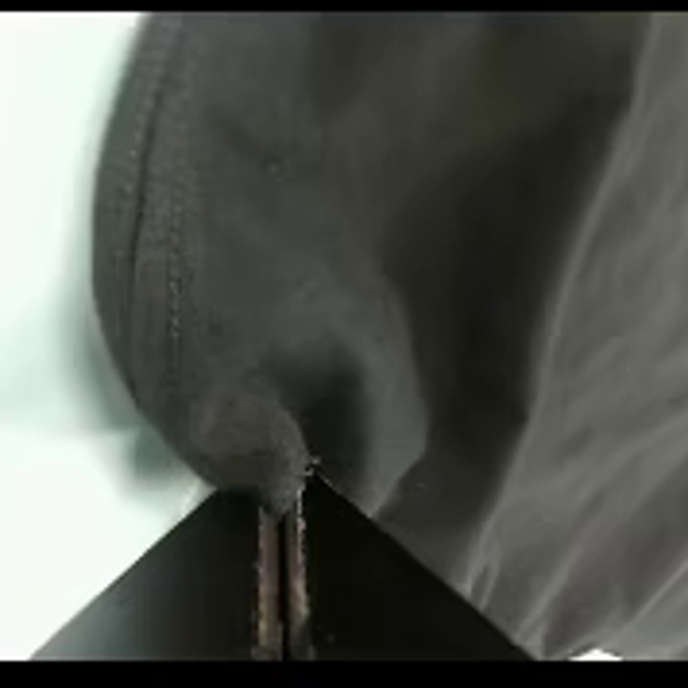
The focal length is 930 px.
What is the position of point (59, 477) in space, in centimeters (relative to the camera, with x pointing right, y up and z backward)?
(-4.9, -2.3, -15.6)

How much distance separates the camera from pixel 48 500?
0.157 metres

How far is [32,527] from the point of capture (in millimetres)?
157

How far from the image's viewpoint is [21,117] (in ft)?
0.401

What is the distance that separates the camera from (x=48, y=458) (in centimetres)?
15.3

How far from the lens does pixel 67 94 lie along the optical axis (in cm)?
12.5

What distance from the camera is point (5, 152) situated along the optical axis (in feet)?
0.404

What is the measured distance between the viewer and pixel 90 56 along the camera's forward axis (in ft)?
0.411

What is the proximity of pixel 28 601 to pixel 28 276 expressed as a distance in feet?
0.213

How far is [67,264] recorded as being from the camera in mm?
138

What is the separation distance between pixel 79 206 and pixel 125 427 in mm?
44

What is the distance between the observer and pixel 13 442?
0.479 ft

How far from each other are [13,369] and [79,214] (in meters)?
0.026

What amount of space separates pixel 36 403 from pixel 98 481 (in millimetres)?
23

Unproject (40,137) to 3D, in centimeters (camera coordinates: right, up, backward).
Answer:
(-4.2, 2.8, -12.6)

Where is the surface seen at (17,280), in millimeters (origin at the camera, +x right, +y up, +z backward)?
(-48, 9, -133)
